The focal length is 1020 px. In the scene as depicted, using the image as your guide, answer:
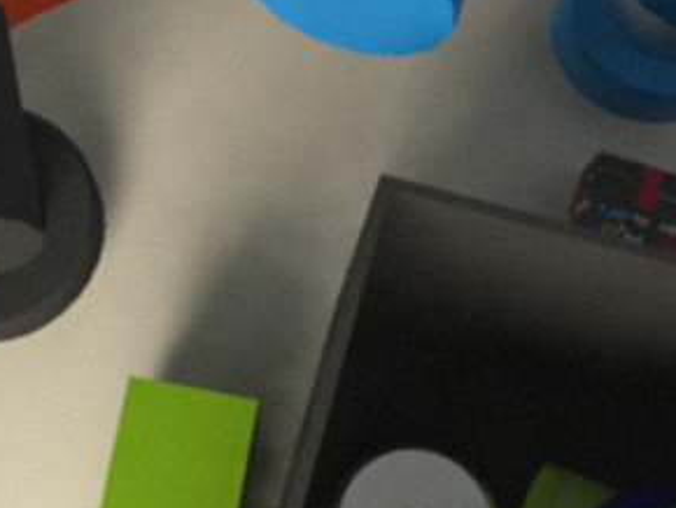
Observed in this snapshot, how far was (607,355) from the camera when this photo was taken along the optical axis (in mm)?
526

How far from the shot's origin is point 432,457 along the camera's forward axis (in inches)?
21.15

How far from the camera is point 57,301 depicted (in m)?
0.550

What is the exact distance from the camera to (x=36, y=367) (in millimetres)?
570

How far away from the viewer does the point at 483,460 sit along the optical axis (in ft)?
1.883

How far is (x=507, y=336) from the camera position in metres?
0.545
